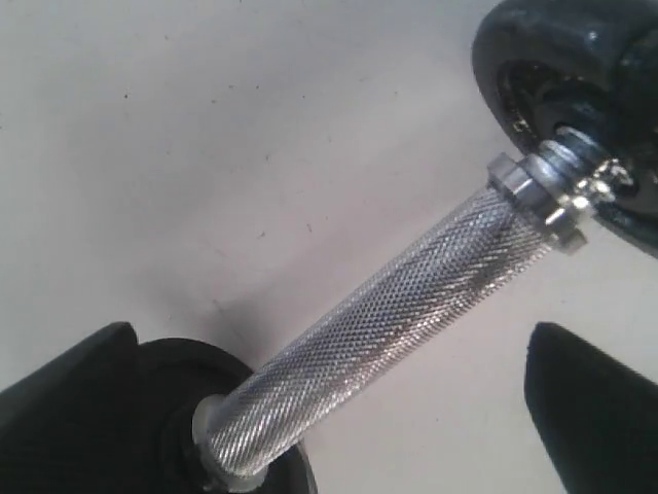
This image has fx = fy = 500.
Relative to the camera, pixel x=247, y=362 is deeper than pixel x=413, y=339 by 9.0 centimetres.
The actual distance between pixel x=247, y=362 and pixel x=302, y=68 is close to 12.6 centimetres.
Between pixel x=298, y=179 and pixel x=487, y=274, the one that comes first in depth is pixel x=487, y=274.
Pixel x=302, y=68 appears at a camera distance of 19.9 centimetres.
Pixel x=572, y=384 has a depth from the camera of 10.0 centimetres.
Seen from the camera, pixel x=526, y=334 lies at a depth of 19.5 centimetres.
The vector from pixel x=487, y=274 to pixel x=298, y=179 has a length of 9.9 centimetres.
